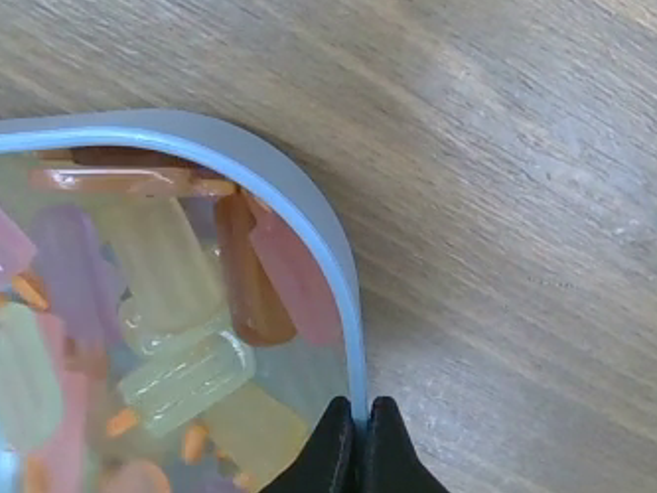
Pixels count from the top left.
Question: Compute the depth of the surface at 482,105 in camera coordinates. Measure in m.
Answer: 0.158 m.

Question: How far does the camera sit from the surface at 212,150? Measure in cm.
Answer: 13.8 cm.

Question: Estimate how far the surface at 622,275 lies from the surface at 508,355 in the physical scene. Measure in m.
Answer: 0.031 m.

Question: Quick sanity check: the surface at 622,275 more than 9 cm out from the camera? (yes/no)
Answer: Yes.

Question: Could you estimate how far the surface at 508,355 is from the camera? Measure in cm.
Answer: 17.2 cm.

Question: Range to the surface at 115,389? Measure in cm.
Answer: 16.8 cm.

